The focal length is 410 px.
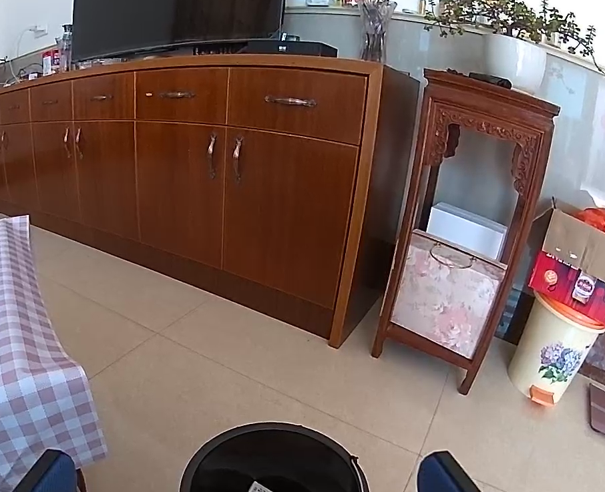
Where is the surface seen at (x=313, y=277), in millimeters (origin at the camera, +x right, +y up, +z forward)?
(30, -85, 1115)

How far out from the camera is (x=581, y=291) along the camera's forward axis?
893 millimetres

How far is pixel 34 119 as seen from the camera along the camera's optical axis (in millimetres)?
1510

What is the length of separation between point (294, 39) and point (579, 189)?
1.036m

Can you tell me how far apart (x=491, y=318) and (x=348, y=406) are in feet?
1.387

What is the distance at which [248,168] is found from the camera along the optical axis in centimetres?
110.6

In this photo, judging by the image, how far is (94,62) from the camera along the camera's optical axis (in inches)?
62.88

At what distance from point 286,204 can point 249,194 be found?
0.117 metres

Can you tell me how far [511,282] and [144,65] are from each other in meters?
1.205

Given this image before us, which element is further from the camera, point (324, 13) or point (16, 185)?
point (16, 185)

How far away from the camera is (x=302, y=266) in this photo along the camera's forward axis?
3.684 ft

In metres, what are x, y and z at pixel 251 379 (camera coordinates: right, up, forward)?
(-0.125, -0.330, 0.971)

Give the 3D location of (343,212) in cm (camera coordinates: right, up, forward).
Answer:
(10.2, 8.5, 101.9)

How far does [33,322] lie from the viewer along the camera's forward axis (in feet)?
1.241

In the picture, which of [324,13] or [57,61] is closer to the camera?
[324,13]

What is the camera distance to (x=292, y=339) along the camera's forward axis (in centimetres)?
115.1

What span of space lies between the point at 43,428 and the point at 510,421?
107.3 cm

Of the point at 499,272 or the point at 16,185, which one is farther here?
the point at 16,185

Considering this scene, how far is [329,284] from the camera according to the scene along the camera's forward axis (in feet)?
3.606

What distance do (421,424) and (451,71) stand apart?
2.727 ft

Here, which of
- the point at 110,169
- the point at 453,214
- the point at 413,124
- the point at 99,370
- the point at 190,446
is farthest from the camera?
the point at 110,169

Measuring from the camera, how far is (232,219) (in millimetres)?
1186

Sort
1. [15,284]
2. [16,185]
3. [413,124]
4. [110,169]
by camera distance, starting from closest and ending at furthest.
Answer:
1. [15,284]
2. [413,124]
3. [110,169]
4. [16,185]
